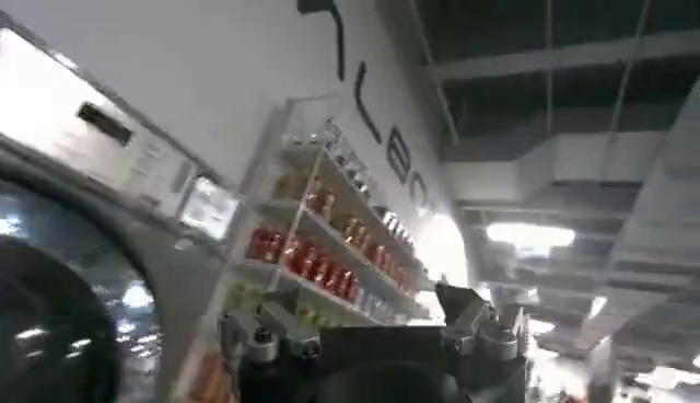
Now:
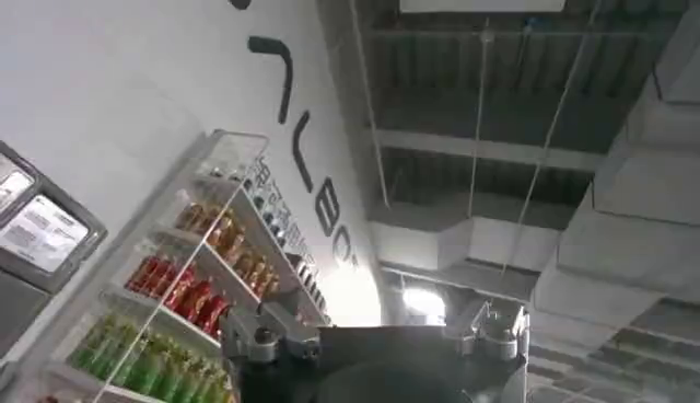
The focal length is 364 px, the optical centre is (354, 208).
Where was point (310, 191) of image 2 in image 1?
[379, 142]
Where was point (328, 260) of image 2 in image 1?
[408, 207]
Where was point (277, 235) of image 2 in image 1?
[361, 190]
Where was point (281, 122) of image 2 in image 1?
[341, 78]
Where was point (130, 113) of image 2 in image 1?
[214, 101]
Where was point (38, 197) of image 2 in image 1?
[202, 178]
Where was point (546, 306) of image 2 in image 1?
[653, 218]
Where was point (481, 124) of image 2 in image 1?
[553, 28]
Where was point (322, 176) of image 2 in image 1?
[388, 125]
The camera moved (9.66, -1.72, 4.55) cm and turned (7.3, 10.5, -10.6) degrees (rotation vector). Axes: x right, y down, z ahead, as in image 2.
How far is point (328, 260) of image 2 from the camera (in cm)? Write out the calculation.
In image 1: (408, 207)
Lens distortion: small
Corrected for the turn = (408, 207) rotated by (-7.3, -10.5, 10.6) degrees = (336, 257)
Disparity in x = 336 - 328 = 8 px, too small to triangulate
Depth ≈ 406.9 cm
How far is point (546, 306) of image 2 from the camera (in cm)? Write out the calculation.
In image 1: (653, 218)
Lens distortion: small
Corrected for the turn = (653, 218) rotated by (-7.3, -10.5, 10.6) degrees = (550, 305)
Disparity in x = 550 - 546 = 4 px, too small to triangulate
Depth ≈ 523.7 cm
